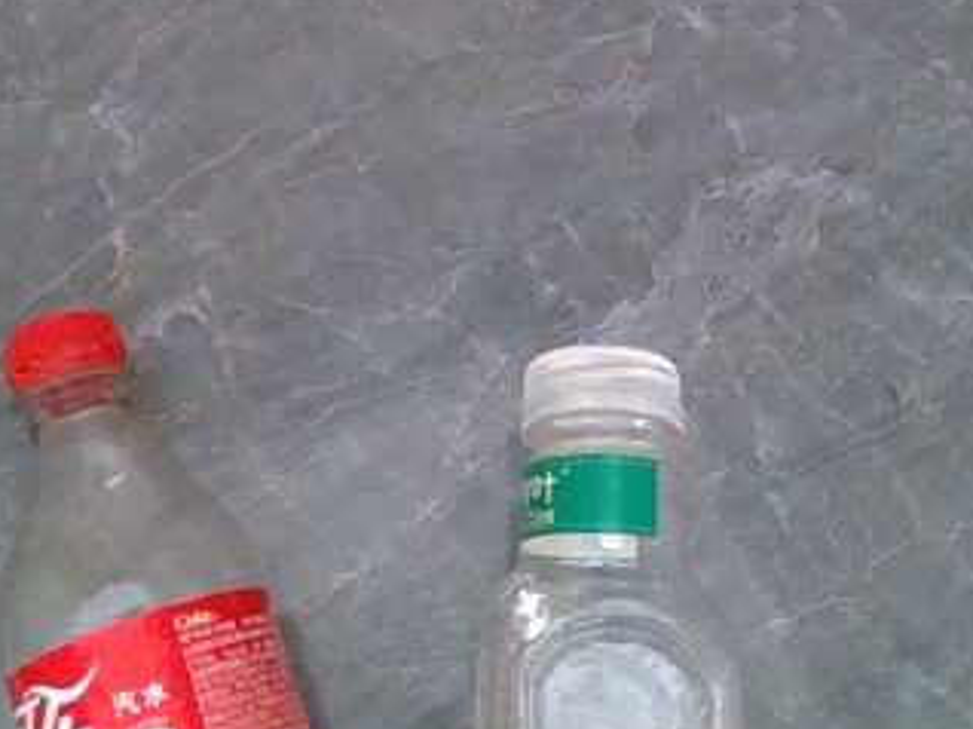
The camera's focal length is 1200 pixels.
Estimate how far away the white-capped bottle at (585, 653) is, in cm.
26.6
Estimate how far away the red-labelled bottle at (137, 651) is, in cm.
25.6
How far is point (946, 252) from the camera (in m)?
0.353
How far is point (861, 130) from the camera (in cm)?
37.0
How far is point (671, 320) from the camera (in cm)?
34.5
